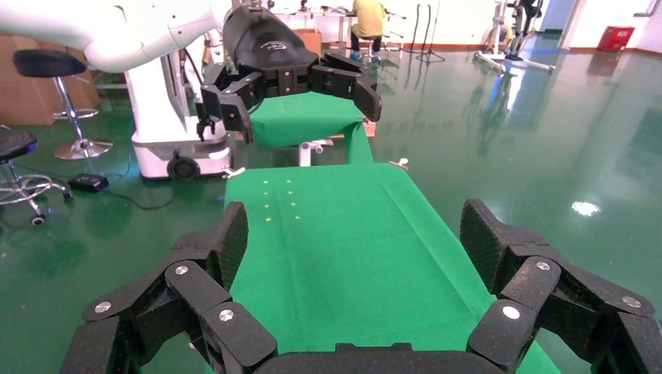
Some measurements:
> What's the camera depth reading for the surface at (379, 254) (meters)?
0.80 metres.
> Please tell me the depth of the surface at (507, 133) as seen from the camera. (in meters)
2.89 metres.
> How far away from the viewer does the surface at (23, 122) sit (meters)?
2.71 metres.
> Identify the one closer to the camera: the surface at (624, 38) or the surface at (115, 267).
The surface at (115, 267).
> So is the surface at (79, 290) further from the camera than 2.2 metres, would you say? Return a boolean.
False
